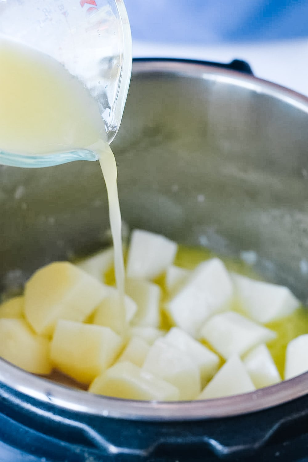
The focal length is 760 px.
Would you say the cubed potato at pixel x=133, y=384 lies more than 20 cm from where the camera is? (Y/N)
Y.
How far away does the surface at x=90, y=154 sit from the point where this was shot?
40.6 cm.
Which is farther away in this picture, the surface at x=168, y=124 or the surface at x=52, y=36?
The surface at x=168, y=124.
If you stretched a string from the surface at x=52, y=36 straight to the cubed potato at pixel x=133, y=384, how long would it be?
18.5 cm.
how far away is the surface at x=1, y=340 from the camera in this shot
46.6 cm.
